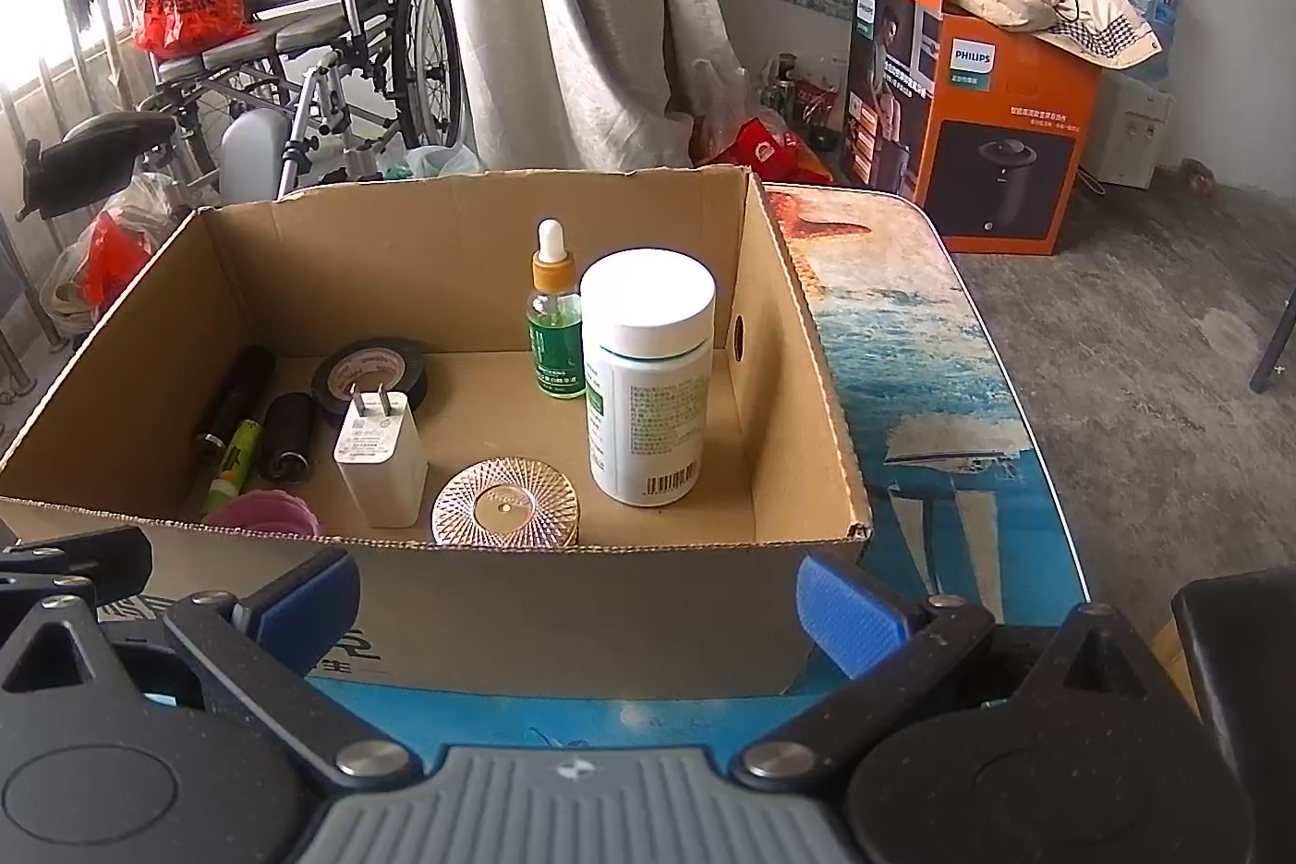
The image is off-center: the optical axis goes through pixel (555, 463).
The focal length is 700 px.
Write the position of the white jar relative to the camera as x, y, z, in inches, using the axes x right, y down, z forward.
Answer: (1.0, -1.3, 10.1)
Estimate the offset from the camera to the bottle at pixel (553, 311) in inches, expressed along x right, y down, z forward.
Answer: (-0.4, -1.6, 13.4)
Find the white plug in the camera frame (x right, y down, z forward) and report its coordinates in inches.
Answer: (-3.4, 0.9, 11.5)
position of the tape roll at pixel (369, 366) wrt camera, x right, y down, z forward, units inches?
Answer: (-4.7, -0.6, 15.2)
